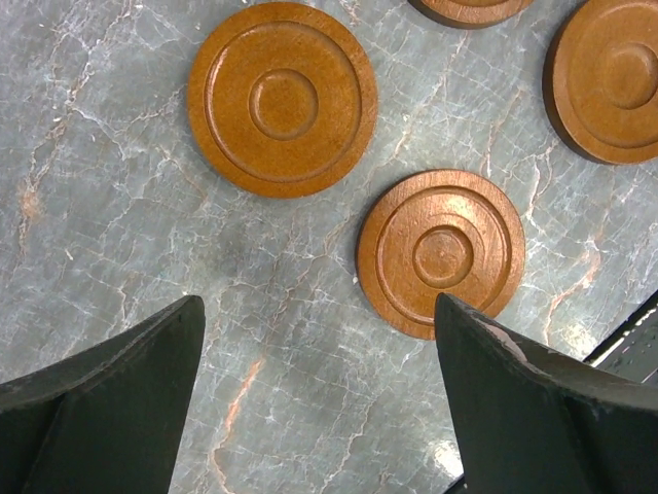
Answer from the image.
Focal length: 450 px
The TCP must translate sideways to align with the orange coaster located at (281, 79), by 21 mm left.
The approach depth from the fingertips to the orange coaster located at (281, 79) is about 158 mm.
